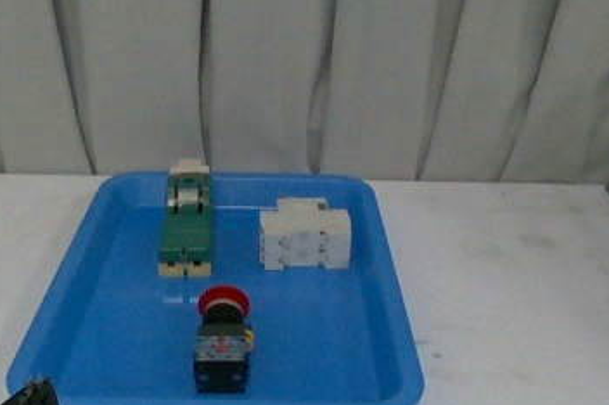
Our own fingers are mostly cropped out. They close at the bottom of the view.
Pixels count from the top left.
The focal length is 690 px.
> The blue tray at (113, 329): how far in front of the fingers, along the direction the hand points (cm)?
34.1 centimetres
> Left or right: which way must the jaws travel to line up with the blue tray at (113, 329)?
Left
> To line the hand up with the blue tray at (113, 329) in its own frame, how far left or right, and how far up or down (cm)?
Left 12.2 centimetres, then down 24.6 centimetres
